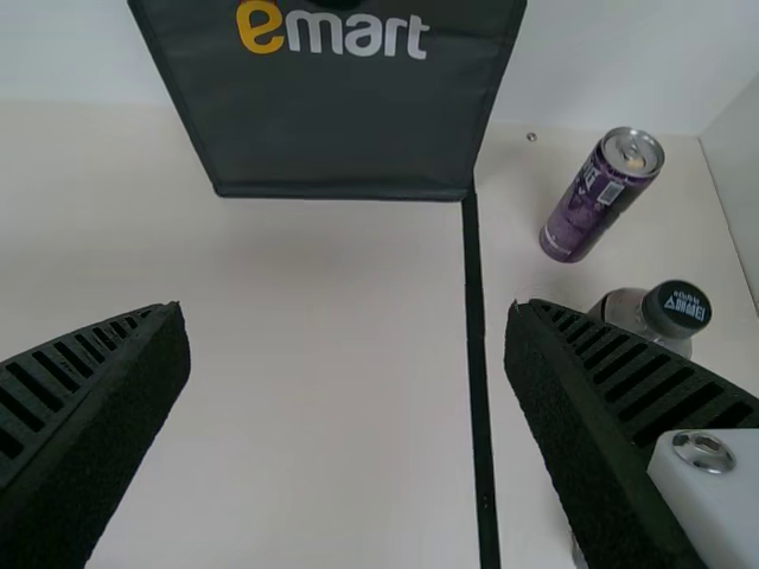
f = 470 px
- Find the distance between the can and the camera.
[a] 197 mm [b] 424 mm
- b
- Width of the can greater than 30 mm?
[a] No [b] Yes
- b
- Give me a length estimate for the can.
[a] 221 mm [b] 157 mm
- b
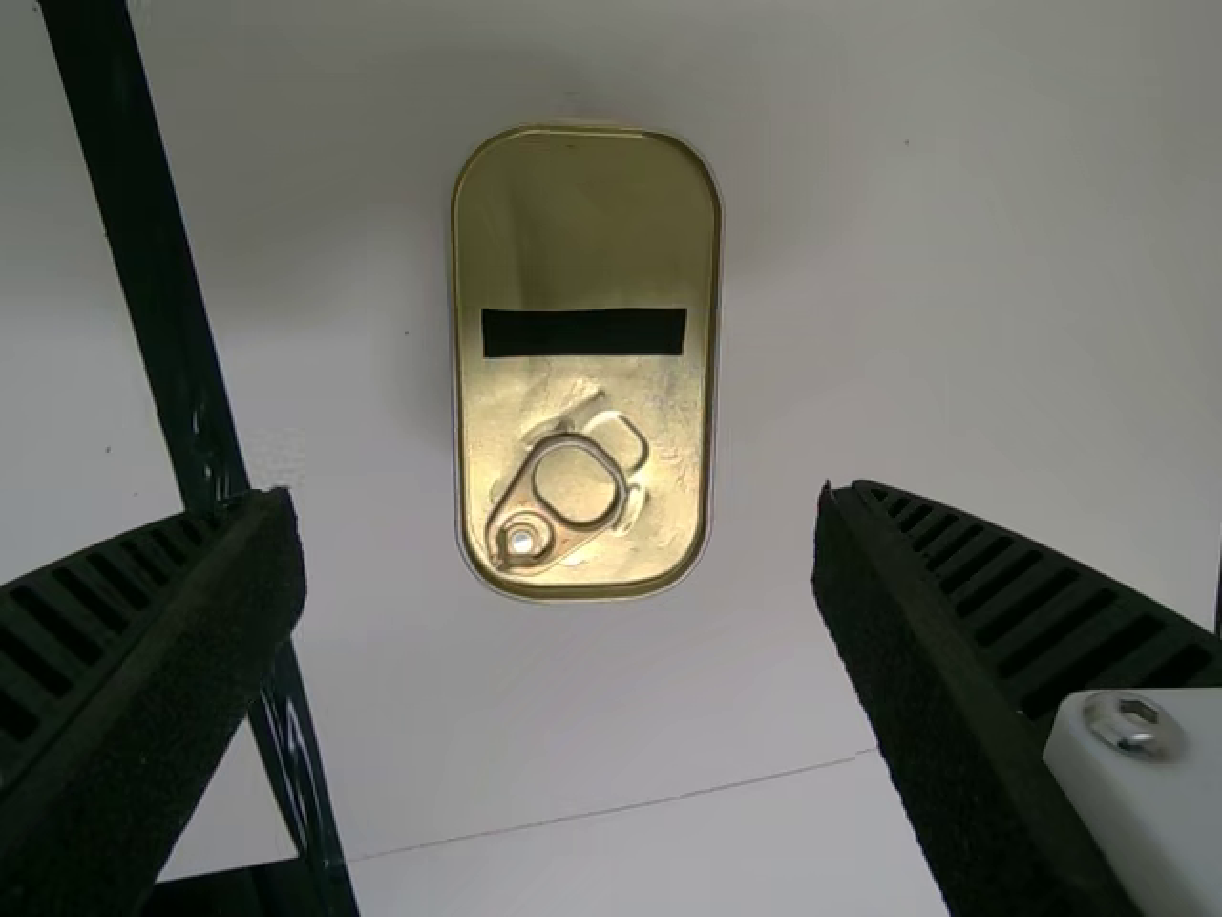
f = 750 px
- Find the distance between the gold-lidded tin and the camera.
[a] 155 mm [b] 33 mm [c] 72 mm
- a
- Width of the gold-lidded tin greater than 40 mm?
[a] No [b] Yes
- b
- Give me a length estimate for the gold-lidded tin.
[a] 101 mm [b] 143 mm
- a
